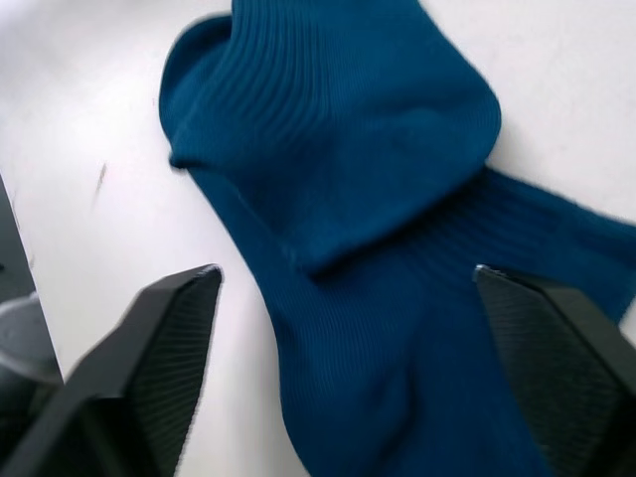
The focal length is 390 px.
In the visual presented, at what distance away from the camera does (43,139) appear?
195mm

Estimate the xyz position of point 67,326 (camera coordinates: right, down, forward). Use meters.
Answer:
(-0.092, 0.032, 0.141)

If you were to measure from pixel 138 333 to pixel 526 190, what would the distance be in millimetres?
103

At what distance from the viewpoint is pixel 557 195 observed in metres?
0.10

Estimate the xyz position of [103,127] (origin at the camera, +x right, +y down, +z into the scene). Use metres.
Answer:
(-0.103, -0.053, 0.185)

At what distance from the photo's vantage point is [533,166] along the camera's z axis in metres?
0.12

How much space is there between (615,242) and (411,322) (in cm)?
5.4

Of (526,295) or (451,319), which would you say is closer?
(526,295)

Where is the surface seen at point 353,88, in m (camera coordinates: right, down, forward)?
(0.012, -0.050, 0.130)

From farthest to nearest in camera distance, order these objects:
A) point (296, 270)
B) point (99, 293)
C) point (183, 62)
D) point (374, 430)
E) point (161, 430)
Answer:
point (183, 62) > point (99, 293) > point (296, 270) > point (374, 430) > point (161, 430)

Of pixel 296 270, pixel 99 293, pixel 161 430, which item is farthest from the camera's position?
pixel 99 293

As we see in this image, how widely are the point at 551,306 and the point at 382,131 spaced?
0.240 ft

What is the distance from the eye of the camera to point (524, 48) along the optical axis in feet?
0.45

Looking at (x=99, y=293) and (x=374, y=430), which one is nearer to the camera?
(x=374, y=430)

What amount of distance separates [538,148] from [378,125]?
0.05 metres

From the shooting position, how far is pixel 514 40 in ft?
0.45

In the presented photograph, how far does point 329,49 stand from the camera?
0.14m

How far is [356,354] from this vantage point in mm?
100

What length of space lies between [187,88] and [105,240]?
72 mm

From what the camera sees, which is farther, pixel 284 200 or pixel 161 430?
pixel 284 200

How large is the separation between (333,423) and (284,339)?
25mm

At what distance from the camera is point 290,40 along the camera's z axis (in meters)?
0.14

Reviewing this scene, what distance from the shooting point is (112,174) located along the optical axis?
169 mm
